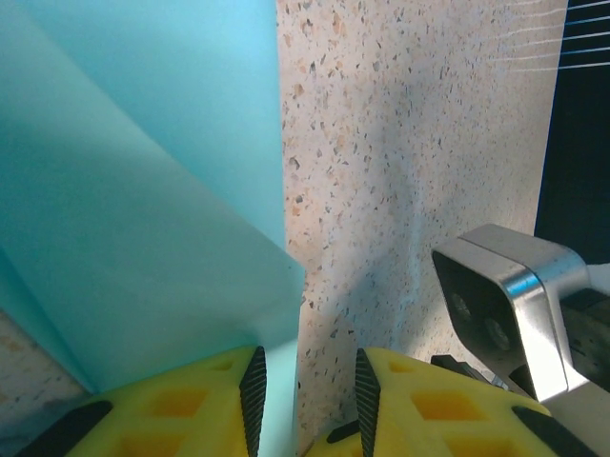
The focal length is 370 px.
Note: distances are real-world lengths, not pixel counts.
I'm wondering how far the spot at pixel (x=456, y=388) is from the spot at pixel (x=387, y=41). Answer: I'd say 11.5 cm.
Is the spot at pixel (x=374, y=408) nearer the camera than the spot at pixel (x=311, y=258), or is it the reverse? Answer: The spot at pixel (x=374, y=408) is nearer.
Next, the distance between the spot at pixel (x=311, y=258) and the spot at pixel (x=418, y=437). Answer: Somewhere around 6.7 cm.
the spot at pixel (x=212, y=87) further from lens than the spot at pixel (x=387, y=41)
True or false? Answer: false
farther from camera: the spot at pixel (x=413, y=359) or the spot at pixel (x=418, y=437)? Answer: Farther: the spot at pixel (x=413, y=359)
Say how far the spot at pixel (x=374, y=408) is from the spot at pixel (x=413, y=359). Answer: Looks like 1.5 cm.
distance camera the spot at pixel (x=456, y=388) Answer: 6.9 cm, roughly.
